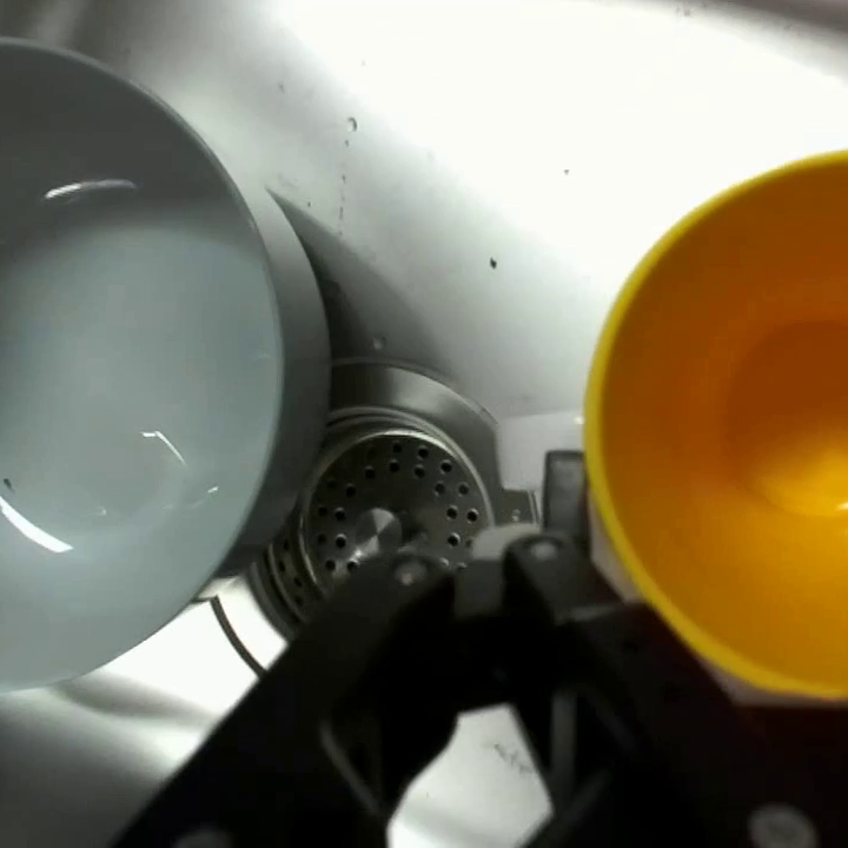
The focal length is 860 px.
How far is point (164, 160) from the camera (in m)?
0.277
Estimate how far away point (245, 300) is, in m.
0.292
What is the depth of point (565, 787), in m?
0.105
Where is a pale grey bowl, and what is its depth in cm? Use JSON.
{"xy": [60, 349], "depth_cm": 30.5}
